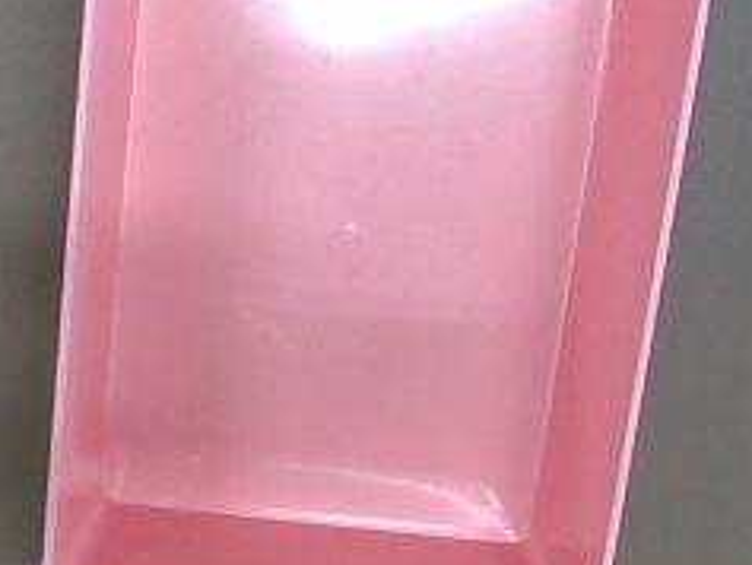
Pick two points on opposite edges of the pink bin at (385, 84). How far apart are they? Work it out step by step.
Real span ≈ 24.7 cm
Edge pixels: (70, 212), (657, 273)
Span in the image = √((657 − 70)² + (273 − 212)²) = 590 px
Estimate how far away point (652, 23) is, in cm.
52.3
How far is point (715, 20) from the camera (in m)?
0.565
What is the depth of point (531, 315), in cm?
60.1
